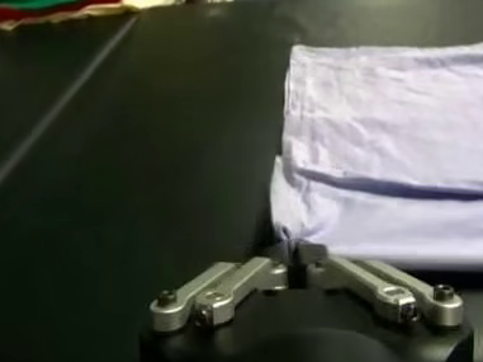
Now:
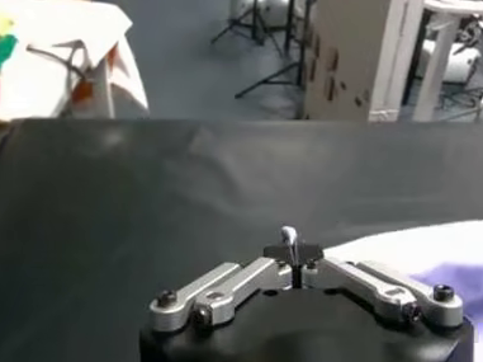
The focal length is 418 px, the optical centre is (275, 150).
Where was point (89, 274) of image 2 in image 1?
[201, 74]
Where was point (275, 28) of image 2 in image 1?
out of view
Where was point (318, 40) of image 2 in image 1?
out of view
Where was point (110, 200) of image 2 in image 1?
[214, 41]
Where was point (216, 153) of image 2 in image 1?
[292, 14]
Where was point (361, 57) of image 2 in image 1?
out of view
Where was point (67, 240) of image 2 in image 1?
[186, 60]
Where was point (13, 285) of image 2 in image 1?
[154, 79]
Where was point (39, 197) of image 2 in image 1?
[166, 42]
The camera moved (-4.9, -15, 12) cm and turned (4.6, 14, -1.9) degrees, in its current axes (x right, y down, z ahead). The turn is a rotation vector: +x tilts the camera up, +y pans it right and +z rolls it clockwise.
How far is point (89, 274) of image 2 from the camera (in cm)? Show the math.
Match in image 1: (201, 74)
Lens distortion: small
Corrected for the turn = (201, 74) rotated by (-4.6, -14, 1.9) degrees = (92, 100)
Shift in y = 100 - 274 = -174 px
Pixels from centre = 100 - 150 = -50 px
Depth = (focal length · move down - pixels from centre · move ahead) / shift = (418 · (-15) - (-50) · 12) / (-174) = (-6270 - (-600)) / (-174) = -5670 / (-174) = 32.6 cm
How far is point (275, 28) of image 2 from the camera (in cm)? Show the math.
Match in image 1: out of view, so can't triangulate
Depth by eye ≈ 356.6 cm
